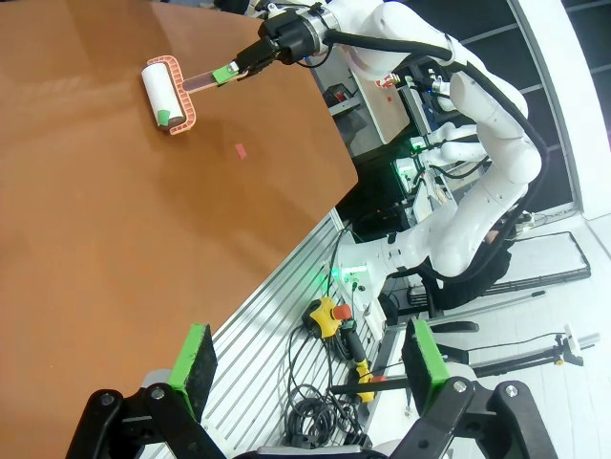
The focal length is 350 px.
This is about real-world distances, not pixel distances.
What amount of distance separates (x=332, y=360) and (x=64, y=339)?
707 millimetres

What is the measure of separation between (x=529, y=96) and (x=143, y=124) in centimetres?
358.4

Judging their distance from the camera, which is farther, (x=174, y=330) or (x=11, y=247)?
(x=174, y=330)

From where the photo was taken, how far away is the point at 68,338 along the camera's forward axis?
300 millimetres

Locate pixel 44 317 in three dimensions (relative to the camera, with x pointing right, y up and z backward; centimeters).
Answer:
(-27.3, -8.7, -28.2)

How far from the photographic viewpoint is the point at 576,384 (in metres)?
1.44

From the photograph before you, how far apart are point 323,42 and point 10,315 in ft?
1.91

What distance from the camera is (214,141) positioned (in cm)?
59.1

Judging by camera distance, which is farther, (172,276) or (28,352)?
(172,276)

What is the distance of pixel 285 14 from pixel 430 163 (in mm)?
1895

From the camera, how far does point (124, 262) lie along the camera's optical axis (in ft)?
1.28

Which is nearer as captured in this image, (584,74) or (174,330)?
(174,330)

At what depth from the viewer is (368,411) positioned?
884 millimetres

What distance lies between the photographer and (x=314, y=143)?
93.0 centimetres

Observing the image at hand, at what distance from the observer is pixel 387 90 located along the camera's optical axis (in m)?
2.30

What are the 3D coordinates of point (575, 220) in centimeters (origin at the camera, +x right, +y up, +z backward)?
(282.1, 14.8, -283.9)

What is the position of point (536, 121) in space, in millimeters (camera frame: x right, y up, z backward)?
(2341, 1141, -2835)

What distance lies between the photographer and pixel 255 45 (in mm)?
472

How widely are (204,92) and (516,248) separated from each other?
3365mm

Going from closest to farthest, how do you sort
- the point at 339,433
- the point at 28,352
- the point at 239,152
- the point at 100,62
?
the point at 28,352 < the point at 100,62 < the point at 239,152 < the point at 339,433

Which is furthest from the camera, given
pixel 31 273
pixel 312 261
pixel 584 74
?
pixel 584 74

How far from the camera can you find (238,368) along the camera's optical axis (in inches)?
24.20

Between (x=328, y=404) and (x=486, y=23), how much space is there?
3.53 m
